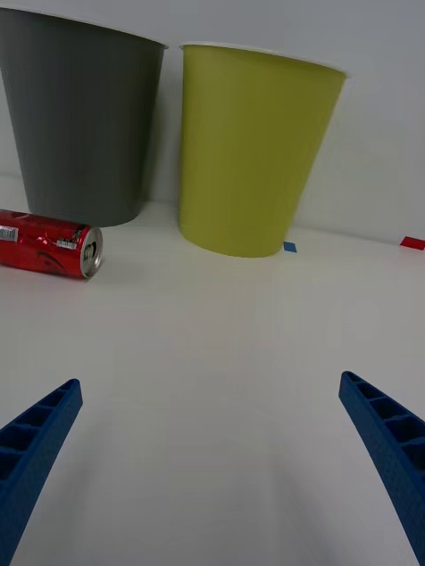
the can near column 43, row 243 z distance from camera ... 12.8 inches
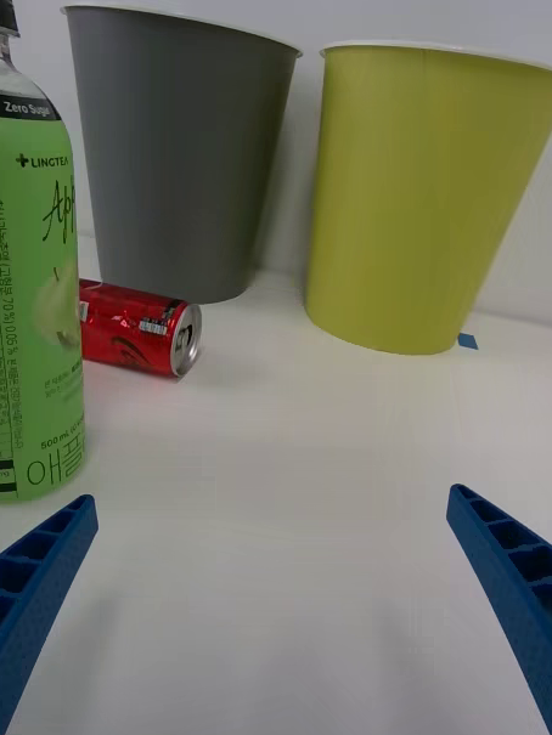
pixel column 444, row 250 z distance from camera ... 15.1 inches
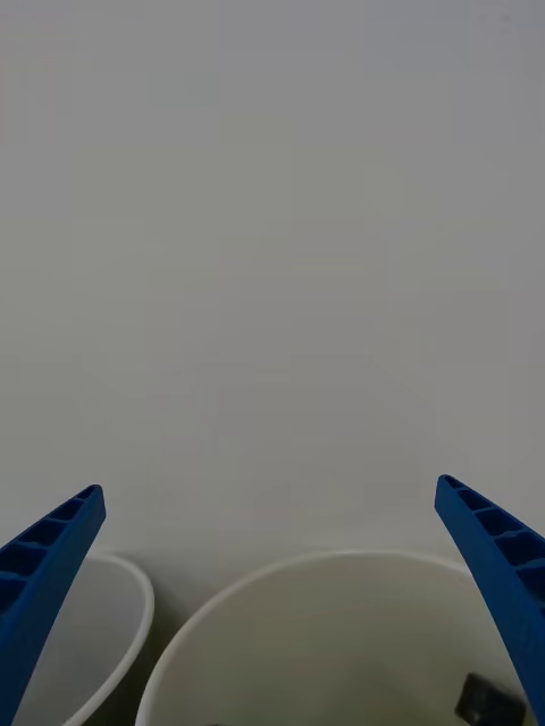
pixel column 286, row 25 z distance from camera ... 10.4 inches
